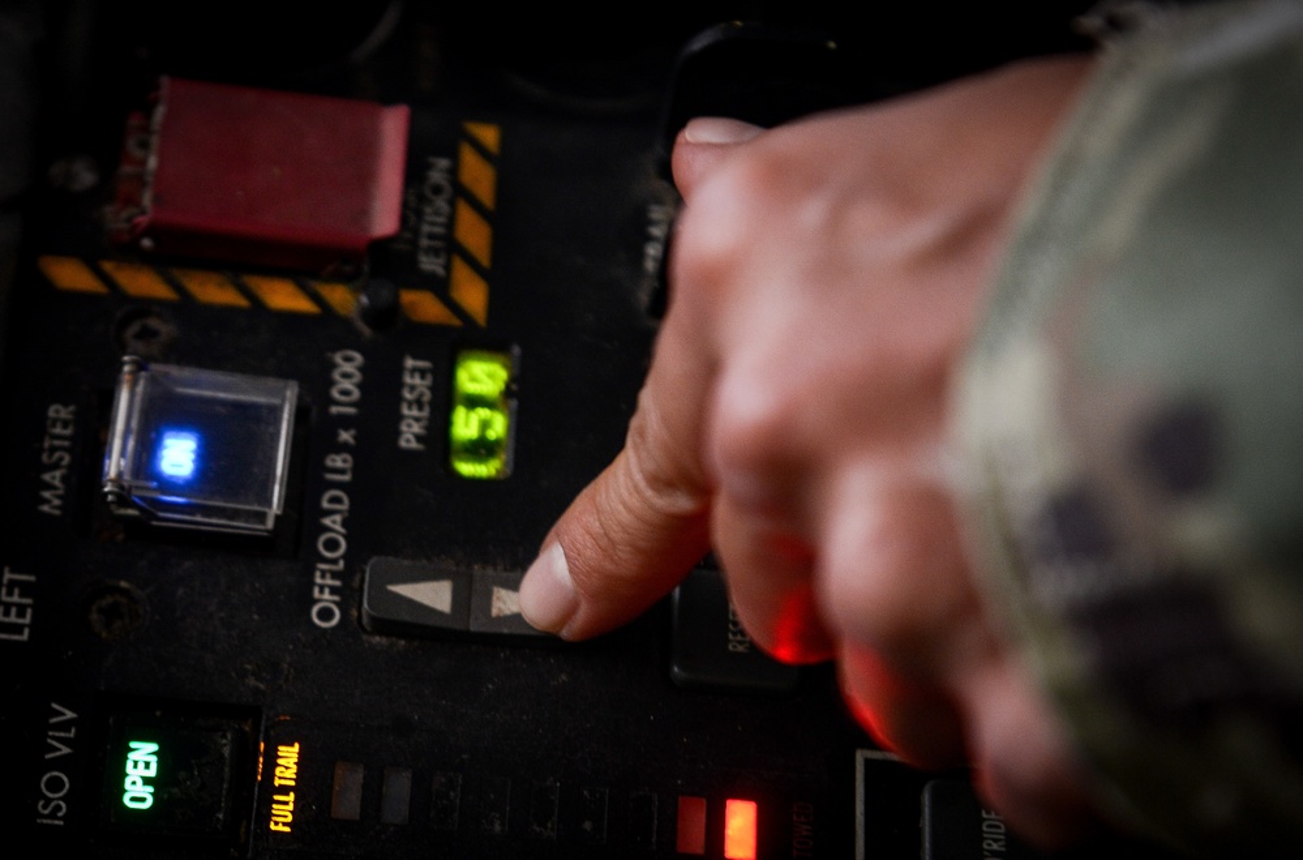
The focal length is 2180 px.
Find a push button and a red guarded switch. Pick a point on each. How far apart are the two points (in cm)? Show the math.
Push button: pixel (442, 600), depth: about 28.7 cm
Red guarded switch: pixel (266, 176), depth: about 30.1 cm
Difference in the image plane: about 6.3 cm
Depth difference = 30.1 - 28.7 = 1.4 cm
Distance = sqrt(difference in the image plane^2 + depth difference^2) = sqrt(6.3^2 + 1.4^2) = 6.5 cm
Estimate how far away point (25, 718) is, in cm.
27.8
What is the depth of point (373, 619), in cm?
28.6
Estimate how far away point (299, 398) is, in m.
0.297
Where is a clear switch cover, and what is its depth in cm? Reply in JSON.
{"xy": [198, 446], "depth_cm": 28.7}
